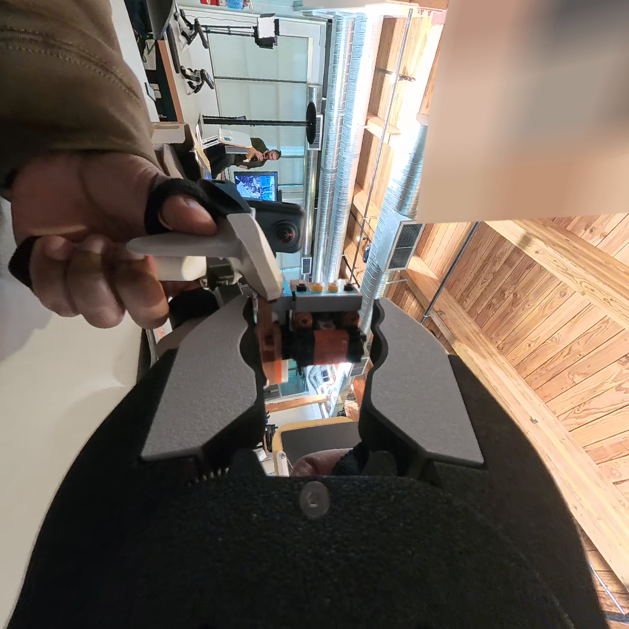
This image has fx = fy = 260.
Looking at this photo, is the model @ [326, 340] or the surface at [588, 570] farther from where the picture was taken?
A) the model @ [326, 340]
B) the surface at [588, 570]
A) the model @ [326, 340]

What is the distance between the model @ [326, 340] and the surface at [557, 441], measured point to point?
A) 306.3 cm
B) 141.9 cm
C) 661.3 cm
A) 306.3 cm

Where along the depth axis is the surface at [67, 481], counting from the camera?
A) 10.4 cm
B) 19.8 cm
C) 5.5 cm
C) 5.5 cm

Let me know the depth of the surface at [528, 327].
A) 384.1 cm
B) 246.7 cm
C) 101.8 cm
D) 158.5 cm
B) 246.7 cm

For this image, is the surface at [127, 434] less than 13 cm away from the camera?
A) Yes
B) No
A) Yes

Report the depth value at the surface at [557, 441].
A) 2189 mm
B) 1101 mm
A) 2189 mm

